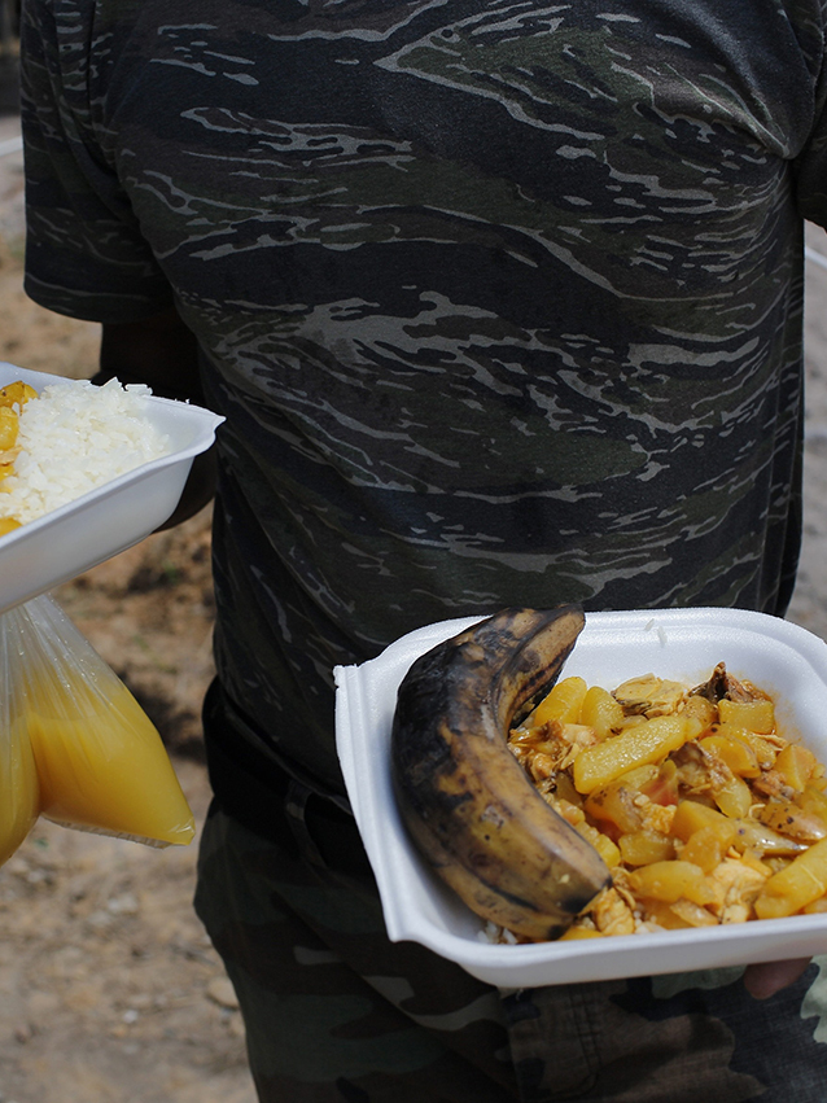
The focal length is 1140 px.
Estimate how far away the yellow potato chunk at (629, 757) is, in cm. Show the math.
Endpoints: (573, 779), (698, 720)
True size ≈ 15.4 cm
Size in the image = sqrt((698 - 573)^2 + (779 - 720)^2) = 138 px
Distance = focal length * true size / size in the image = 1140 * 15.4 / 138 = 127.2 cm
